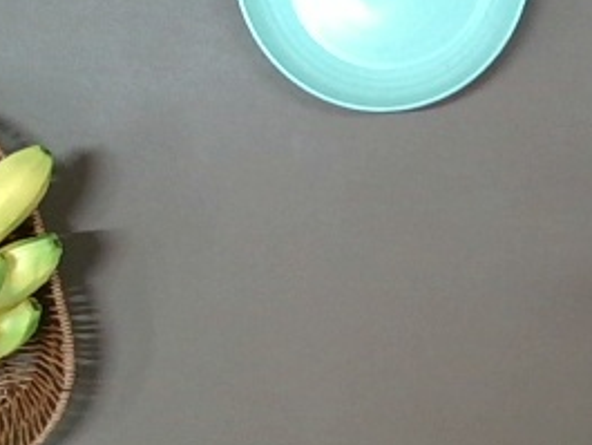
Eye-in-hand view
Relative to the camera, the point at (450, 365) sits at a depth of 0.630 m.
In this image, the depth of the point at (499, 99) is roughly 0.592 m.
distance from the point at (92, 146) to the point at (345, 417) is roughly 0.270 m
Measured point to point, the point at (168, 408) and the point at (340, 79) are 0.281 m apart.
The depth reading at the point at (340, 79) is 0.596 m.
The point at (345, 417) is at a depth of 0.651 m.
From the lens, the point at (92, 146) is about 0.654 m away.
